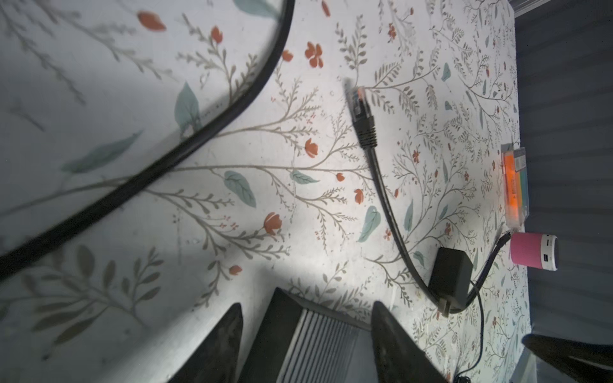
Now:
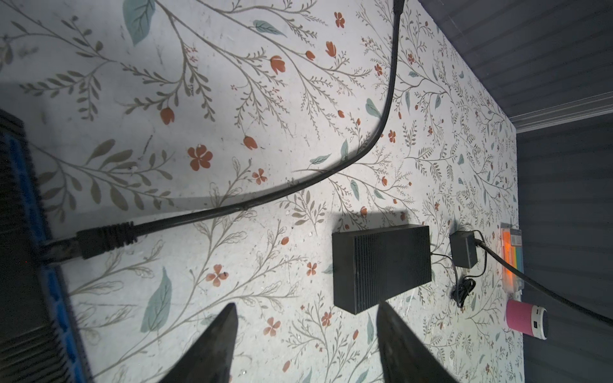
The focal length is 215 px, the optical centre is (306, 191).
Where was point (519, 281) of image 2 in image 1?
[525, 210]
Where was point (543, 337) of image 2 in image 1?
[554, 268]
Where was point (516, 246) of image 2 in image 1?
[520, 170]
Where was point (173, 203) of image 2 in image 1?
out of view
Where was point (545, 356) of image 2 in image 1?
[550, 277]
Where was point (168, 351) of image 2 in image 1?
out of view
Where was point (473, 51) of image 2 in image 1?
out of view
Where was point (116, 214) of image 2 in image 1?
out of view
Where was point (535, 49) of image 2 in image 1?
out of view
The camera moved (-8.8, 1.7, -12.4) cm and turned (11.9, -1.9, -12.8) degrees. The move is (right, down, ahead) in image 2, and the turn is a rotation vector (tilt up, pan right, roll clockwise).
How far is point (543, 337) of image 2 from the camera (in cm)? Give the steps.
Same point in image 1: (554, 268)
Lens distortion: small, but non-square pixels can throw off triangulation
Depth by eye ≈ 45.5 cm
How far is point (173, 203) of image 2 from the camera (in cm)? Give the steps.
Same point in image 1: out of view, so can't triangulate
Depth by eye ≈ 14.2 cm
